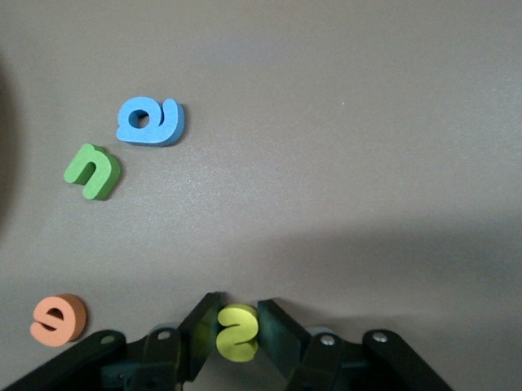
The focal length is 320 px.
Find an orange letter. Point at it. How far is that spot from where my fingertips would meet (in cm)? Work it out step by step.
Where the fingertips would meet: at (242, 311), depth: about 16.4 cm
Orange letter: at (58, 318), depth: about 16.3 cm
Ahead = object depth - fingertip depth = 16.3 - 16.4 = -0.1 cm
Right of the fingertips: about -9.6 cm
Down from the fingertips: about 0.4 cm
Straight-line distance = sqrt(ahead^2 + right^2 + down^2) = sqrt((-0.1)^2 + (-9.6)^2 + 0.4^2) = 9.6 cm
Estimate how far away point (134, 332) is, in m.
0.163
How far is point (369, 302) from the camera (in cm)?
14.6
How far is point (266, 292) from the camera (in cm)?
15.4
